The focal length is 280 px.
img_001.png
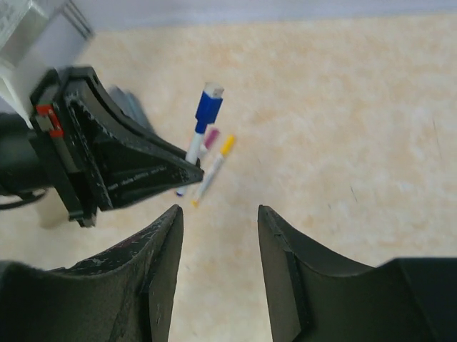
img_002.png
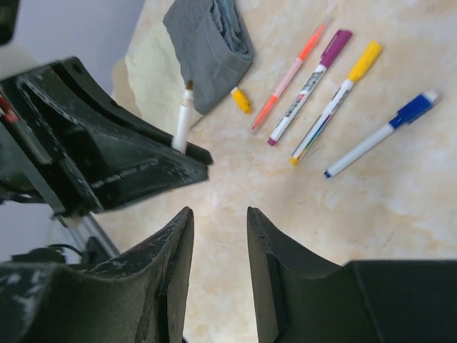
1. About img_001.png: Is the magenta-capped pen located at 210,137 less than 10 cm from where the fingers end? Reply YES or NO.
NO
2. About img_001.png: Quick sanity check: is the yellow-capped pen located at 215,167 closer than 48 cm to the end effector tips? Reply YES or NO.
YES
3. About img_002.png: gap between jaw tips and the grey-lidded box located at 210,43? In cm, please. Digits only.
28.7
